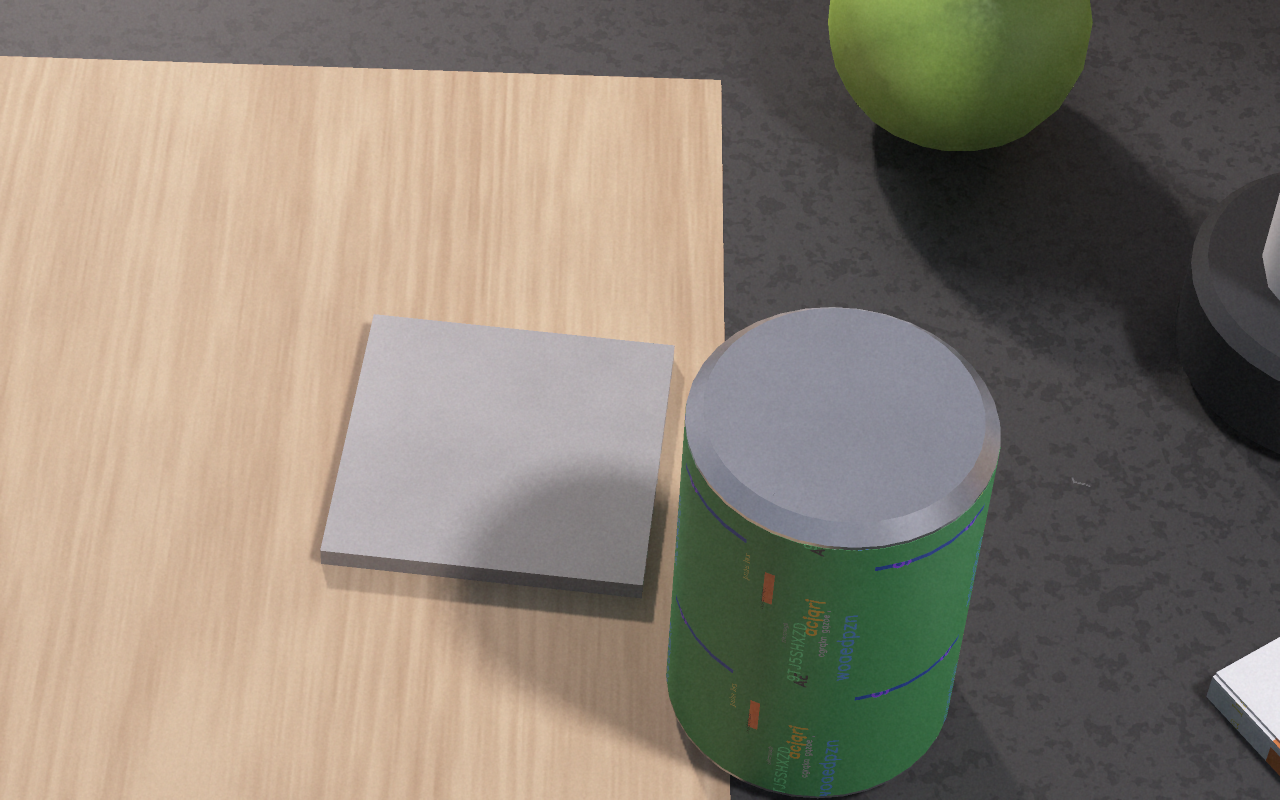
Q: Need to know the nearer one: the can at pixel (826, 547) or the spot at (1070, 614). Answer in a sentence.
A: The can at pixel (826, 547) is in front.
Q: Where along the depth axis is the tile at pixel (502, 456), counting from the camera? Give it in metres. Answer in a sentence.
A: It's about 0.813 meters away.
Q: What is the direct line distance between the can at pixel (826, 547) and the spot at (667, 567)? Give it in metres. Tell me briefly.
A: About 0.133 meters.
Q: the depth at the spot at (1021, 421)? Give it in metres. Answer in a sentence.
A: It's roughly 0.836 meters from the lens.
